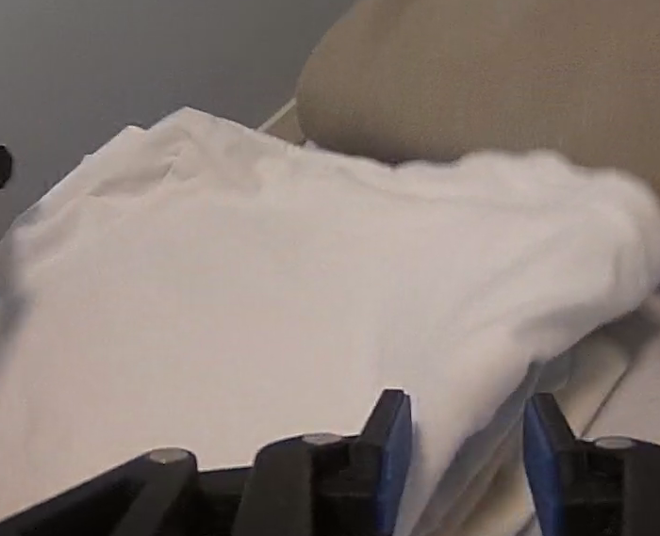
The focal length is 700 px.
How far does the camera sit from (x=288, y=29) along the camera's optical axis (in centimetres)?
122.6

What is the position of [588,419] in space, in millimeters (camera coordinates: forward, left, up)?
(239, -92, -56)

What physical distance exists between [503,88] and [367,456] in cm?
24.2

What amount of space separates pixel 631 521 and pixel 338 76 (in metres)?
0.338

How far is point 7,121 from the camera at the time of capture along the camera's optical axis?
1.037 m

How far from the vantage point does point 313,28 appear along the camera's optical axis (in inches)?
49.27

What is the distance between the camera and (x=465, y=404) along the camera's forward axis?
166 mm

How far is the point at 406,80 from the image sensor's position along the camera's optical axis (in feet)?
1.131

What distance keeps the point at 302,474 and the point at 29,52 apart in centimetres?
110.2

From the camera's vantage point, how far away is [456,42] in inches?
13.44

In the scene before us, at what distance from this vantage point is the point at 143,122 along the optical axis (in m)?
1.164

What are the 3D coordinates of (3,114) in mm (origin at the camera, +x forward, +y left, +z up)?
(1030, 537, 236)

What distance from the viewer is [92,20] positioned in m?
1.044

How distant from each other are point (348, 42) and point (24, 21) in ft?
2.687

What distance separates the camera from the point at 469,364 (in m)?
0.171

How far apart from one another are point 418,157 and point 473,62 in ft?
0.185

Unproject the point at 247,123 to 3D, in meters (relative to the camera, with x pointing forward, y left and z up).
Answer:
(1.267, 0.156, 0.261)

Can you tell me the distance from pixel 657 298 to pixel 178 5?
1032mm
